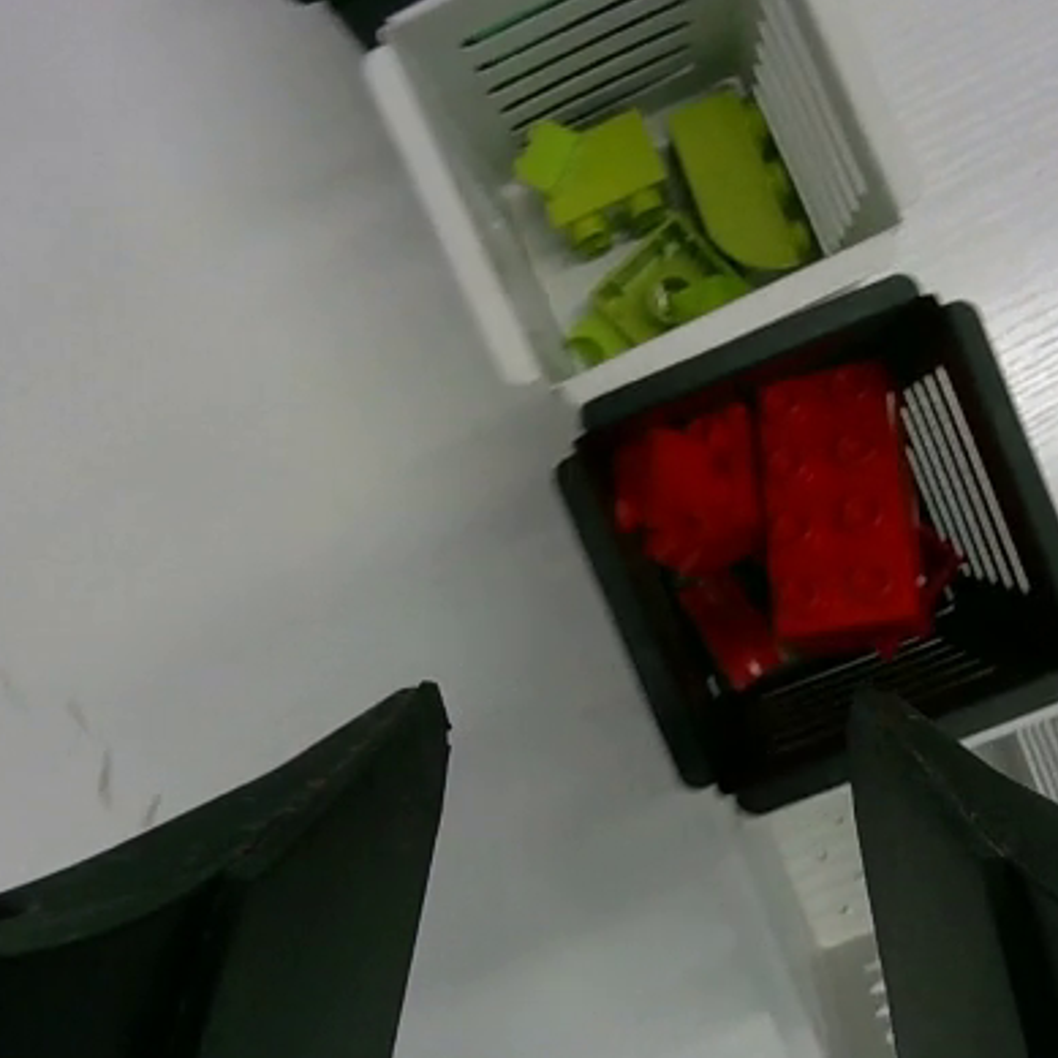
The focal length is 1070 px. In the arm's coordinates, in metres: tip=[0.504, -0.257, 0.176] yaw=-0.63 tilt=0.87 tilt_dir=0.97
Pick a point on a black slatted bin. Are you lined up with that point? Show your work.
Black slatted bin: pixel (768, 741)
Spot straight below the gripper: (663, 673)
Error right in the image ≈ 0.021 m
Error up in the image ≈ -0.017 m
Image right, in the arm's axes = (cos(yaw), sin(yaw)) = (cos(-0.63), sin(-0.63)) = (0.808, -0.589)
Image up, in the arm's axes = (-sin(yaw), cos(yaw)) = (0.589, 0.808)
Move = error right × image right + error up × image up = 0.021 × (0.808, -0.589) + (-0.017) × (0.589, 0.808) = (0.007, -0.026) m
Target = tip + move = (0.504, -0.257) + (0.007, -0.026) = (0.511, -0.283) m
Distance to move = √(0.007² + (-0.026)²) = 0.027 m
Lined up (within 0.02 m)? 0.027 ≥ 0.02, so no
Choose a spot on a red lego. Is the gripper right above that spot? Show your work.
Red lego: pixel (839, 493)
Spot straight below the gripper: (663, 673)
Error right in the image ≈ 0.038 m
Error up in the image ≈ 0.038 m
Image right, in the arm's axes = (cos(yaw), sin(yaw)) = (cos(-0.63), sin(-0.63)) = (0.808, -0.589)
Image up, in the arm's axes = (-sin(yaw), cos(yaw)) = (0.589, 0.808)
Move = error right × image right + error up × image up = 0.038 × (0.808, -0.589) + 0.038 × (0.589, 0.808) = (0.053, 0.008) m
Target = tip + move = (0.504, -0.257) + (0.053, 0.008) = (0.557, -0.249) m
Distance to move = √(0.053² + 0.008²) = 0.054 m
Lined up (within 0.02 m)? 0.054 ≥ 0.02, so no
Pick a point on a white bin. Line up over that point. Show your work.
White bin: pixel (599, 20)
Spot straight below the gripper: (663, 673)
Error right in the image ≈ -0.014 m
Error up in the image ≈ 0.140 m
Image right, in the arm's axes = (cos(yaw), sin(yaw)) = (cos(-0.63), sin(-0.63)) = (0.808, -0.589)
Image up, in the arm's axes = (-sin(yaw), cos(yaw)) = (0.589, 0.808)
Move = error right × image right + error up × image up = -0.014 × (0.808, -0.589) + 0.140 × (0.589, 0.808) = (0.071, 0.121) m
Target = tip + move = (0.504, -0.257) + (0.071, 0.121) = (0.575, -0.136) m
Distance to move = √(0.071² + 0.121²) = 0.140 m
Lined up to begin with (within 0.02 m)? 0.140 ≥ 0.02, so no
